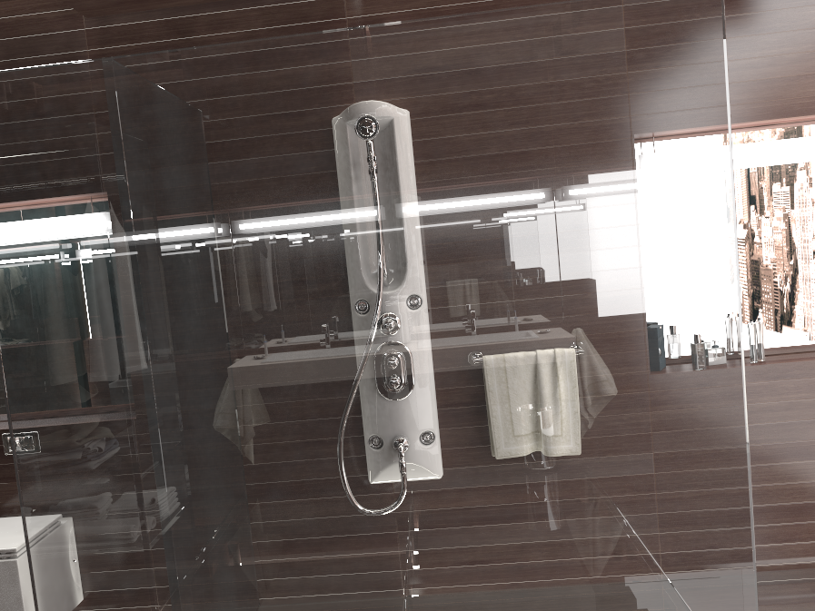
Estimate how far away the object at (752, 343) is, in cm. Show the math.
Endpoints: (751, 321), (754, 363)
Real span: about 16.5 cm
Apparent span = sqrt((754 - 751)^2 + (363 - 321)^2) = 42 px
Focal length: about 810 px
Depth = focal length * real span / apparent span = 810 * 16.5 / 42 = 318.2 cm
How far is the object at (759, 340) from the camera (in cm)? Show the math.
Endpoints: (758, 314), (760, 362)
Real span: about 18.8 cm
Apparent span = sqrt((760 - 758)^2 + (362 - 314)^2) = 48 px
Depth = focal length * real span / apparent span = 810 * 18.8 / 48 = 317.2 cm
